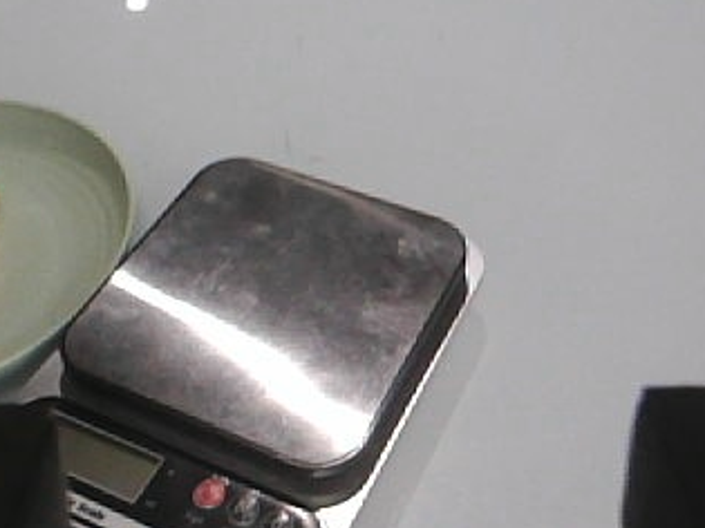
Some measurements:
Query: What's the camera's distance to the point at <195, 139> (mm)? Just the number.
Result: 596
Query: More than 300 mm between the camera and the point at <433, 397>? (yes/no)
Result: yes
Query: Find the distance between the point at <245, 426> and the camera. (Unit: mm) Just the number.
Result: 418
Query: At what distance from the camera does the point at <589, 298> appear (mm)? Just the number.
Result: 514
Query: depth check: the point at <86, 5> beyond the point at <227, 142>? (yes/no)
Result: yes
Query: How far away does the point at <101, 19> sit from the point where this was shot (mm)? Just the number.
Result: 686
